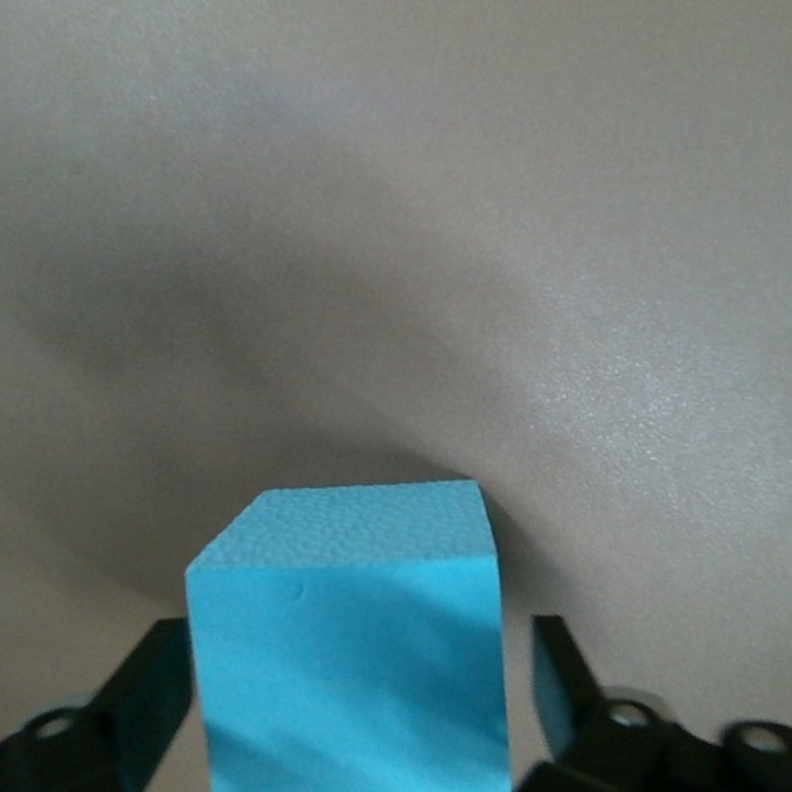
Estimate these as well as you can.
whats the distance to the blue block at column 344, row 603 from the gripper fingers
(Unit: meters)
approx. 0.054 meters
